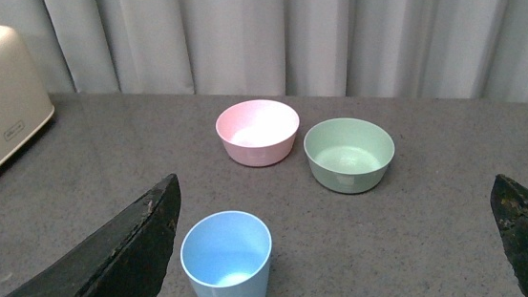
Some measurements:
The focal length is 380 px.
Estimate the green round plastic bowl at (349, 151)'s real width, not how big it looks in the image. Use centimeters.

about 11.3 cm

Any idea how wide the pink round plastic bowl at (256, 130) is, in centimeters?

about 11.2 cm

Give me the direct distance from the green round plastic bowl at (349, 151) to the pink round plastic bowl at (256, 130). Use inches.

about 6.0 in

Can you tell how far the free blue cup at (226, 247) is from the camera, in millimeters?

about 371 mm

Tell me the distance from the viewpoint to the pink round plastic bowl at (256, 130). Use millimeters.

about 602 mm

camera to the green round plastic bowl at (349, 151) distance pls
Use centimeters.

about 55.2 cm

